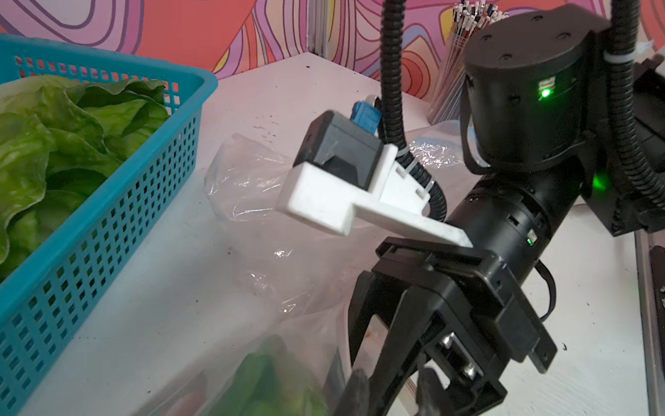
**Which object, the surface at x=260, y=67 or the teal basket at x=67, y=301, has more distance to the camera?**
The surface at x=260, y=67.

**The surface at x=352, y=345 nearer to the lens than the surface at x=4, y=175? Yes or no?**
Yes.

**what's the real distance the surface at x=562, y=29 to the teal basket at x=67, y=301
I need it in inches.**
About 13.5 inches.

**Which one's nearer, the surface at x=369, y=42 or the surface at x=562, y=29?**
The surface at x=562, y=29.

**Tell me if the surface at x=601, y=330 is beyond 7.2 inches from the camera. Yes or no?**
Yes.

